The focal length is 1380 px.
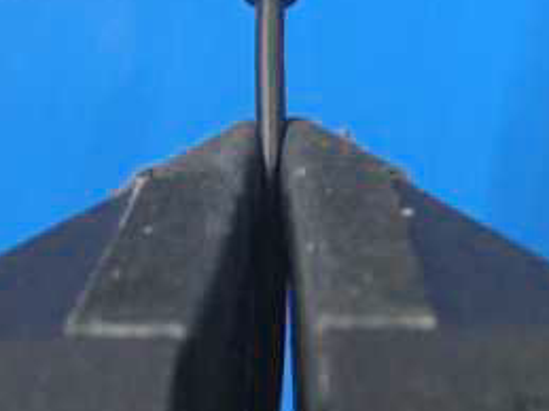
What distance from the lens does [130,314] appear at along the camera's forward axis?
86mm

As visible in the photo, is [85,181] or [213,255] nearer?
[213,255]

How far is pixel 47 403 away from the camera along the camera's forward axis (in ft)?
0.243

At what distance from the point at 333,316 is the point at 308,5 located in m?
0.172

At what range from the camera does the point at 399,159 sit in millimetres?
238

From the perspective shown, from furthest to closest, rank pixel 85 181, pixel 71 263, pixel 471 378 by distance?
1. pixel 85 181
2. pixel 71 263
3. pixel 471 378

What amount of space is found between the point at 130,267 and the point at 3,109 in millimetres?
157

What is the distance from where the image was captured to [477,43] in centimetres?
24.5

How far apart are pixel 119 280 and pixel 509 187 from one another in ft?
0.492

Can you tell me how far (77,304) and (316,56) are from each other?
16.3 cm

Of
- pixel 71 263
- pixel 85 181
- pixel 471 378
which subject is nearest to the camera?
pixel 471 378

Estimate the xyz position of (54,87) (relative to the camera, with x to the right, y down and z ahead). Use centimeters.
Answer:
(-4.0, -2.1, 24.8)

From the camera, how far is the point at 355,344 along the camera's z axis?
0.080 m

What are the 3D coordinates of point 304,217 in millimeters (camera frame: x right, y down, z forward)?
(2, 1, 112)

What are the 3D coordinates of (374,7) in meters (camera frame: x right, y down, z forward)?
(0.018, -0.036, 0.250)

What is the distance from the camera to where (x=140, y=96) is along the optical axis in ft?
0.805

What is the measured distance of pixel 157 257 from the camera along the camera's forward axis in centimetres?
10.0

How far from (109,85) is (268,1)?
9.2 centimetres

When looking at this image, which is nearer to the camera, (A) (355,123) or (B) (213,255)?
(B) (213,255)

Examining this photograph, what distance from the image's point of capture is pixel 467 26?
247mm

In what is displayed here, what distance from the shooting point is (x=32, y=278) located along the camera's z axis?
0.093 m
